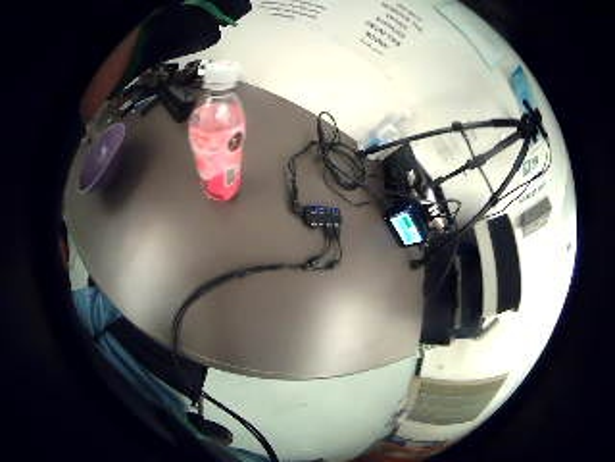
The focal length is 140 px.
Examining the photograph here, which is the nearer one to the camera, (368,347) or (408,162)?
(368,347)

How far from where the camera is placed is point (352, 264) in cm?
29.5

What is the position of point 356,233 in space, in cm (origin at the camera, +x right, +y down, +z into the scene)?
(10.4, 2.7, 33.2)

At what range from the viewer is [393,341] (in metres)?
0.261

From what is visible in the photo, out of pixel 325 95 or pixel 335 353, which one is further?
pixel 325 95

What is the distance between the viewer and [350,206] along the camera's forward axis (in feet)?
1.168

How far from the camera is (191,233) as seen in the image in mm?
184

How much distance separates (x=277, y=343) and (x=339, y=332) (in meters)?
0.115

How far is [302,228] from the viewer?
0.904 feet

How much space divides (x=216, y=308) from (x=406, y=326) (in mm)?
449

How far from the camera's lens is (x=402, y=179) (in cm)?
41.4

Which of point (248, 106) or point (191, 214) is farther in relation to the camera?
point (248, 106)

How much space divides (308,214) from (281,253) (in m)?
0.087

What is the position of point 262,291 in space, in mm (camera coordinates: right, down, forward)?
(-78, 108, 206)

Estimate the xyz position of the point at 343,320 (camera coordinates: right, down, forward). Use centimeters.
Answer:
(5.9, 18.7, 24.0)

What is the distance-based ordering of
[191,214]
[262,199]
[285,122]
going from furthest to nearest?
[285,122]
[262,199]
[191,214]

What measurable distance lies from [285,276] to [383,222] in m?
0.315

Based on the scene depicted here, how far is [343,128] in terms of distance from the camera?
1.628 ft

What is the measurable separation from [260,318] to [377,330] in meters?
0.255

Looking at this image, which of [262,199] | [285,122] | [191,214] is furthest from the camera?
[285,122]

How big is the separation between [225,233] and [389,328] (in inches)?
16.01

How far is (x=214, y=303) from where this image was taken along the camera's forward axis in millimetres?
169

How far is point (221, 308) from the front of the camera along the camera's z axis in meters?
0.170
